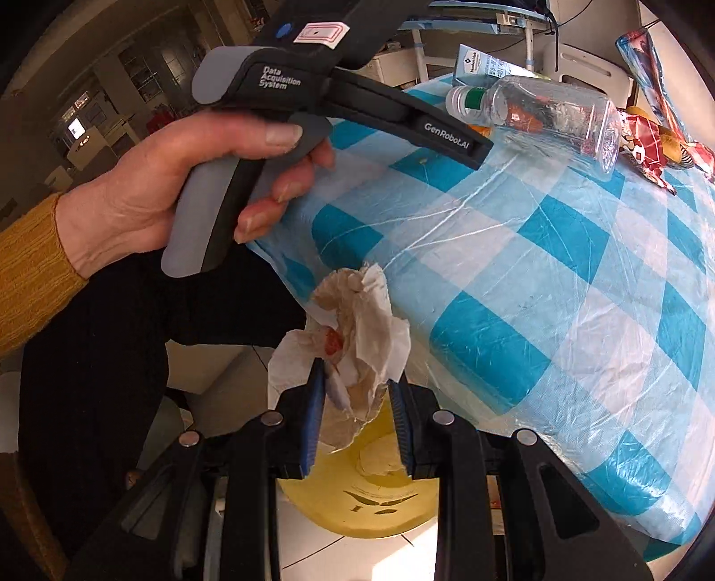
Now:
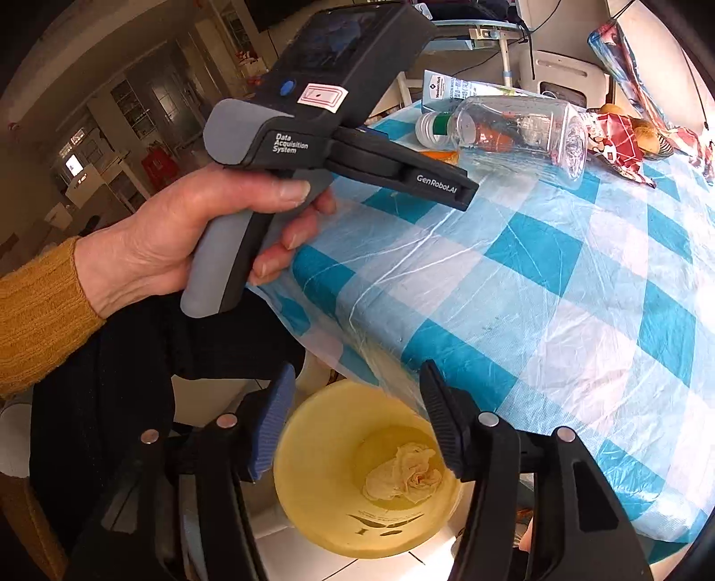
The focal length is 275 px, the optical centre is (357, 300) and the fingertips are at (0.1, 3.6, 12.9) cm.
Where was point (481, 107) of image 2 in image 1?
[516, 87]
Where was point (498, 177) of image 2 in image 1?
[528, 158]
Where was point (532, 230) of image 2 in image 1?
[562, 215]
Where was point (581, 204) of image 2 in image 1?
[607, 198]
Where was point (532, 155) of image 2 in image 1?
[563, 142]
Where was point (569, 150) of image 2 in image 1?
[604, 143]
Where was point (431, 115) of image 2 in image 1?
[463, 88]
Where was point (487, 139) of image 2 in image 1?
[519, 119]
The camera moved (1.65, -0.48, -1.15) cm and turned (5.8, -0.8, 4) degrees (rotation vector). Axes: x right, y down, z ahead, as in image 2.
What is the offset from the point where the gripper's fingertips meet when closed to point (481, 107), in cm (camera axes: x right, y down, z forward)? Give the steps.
Match in image 1: (516, 87)
Lens distortion: too large to triangulate
Depth by eye ≈ 15.0 cm
Right of the camera ≈ 9.2 cm
Down from the camera ≈ -14.2 cm
From the fingertips = (right, down, depth) - fingertips = (9.2, -14.2, 15.0) - (0.1, 3.6, 12.9) = (9.1, -17.8, 2.1) cm
Would closing now pinch that exact spot? no
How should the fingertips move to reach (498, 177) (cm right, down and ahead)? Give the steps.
Match in image 1: (528, 158)
Lens distortion: too large to triangulate
Depth by eye ≈ 19.1 cm
Right of the camera ≈ 11.8 cm
Down from the camera ≈ -10.2 cm
From the fingertips = (right, down, depth) - fingertips = (11.8, -10.2, 19.1) - (0.1, 3.6, 12.9) = (11.7, -13.8, 6.2) cm
Would closing now pinch that exact spot? no
